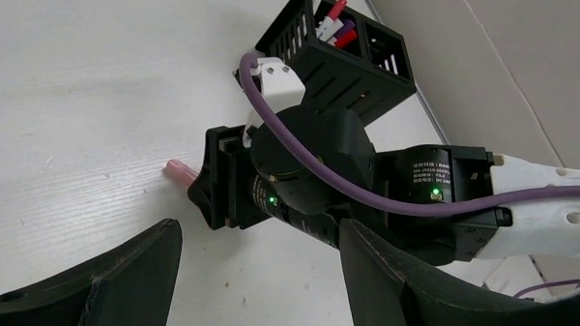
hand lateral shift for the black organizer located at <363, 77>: Right 0.126 meters.
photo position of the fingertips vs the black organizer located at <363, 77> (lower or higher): Lower.
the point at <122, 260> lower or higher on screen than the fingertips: Lower.
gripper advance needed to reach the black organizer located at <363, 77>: 0.340 meters.
